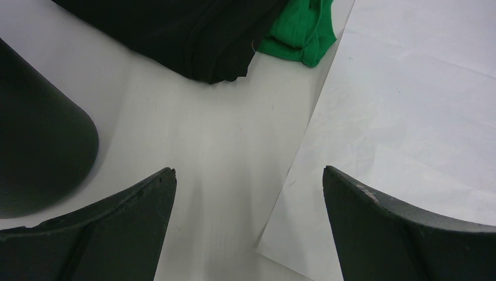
Q: In this image, is the creased white paper sheet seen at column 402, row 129 less than 20 centimeters from the tips of the fingers? True or false?
A: true
